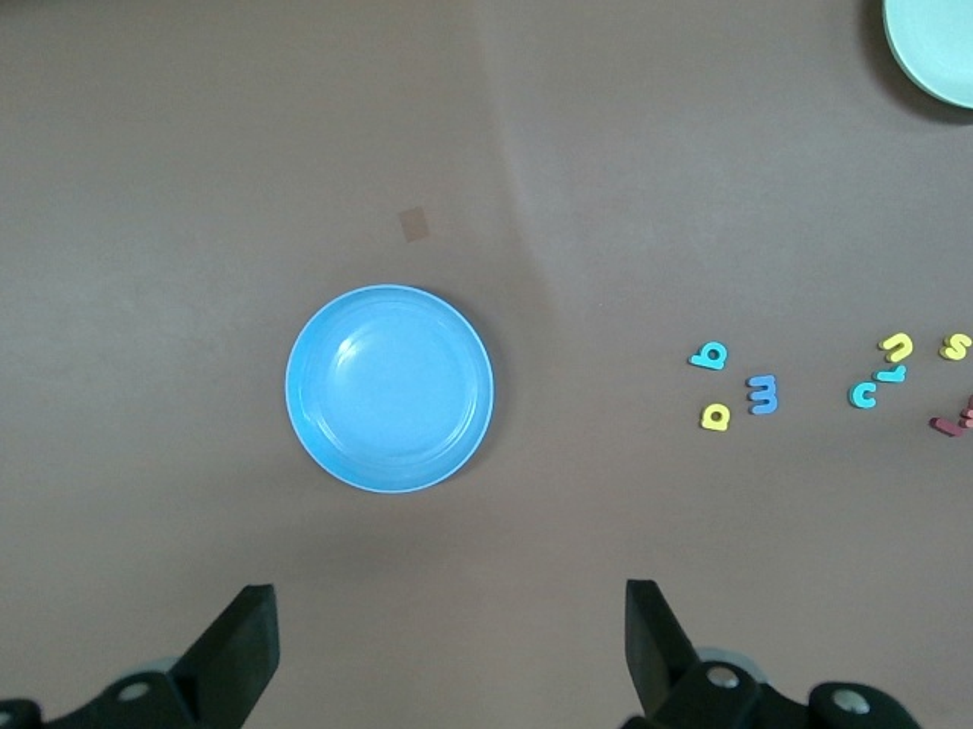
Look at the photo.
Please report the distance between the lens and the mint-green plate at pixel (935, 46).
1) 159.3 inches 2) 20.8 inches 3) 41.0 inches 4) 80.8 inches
2)

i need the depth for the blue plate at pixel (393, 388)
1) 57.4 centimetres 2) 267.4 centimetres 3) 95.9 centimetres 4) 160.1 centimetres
1)

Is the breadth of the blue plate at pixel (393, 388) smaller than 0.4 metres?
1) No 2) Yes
2)

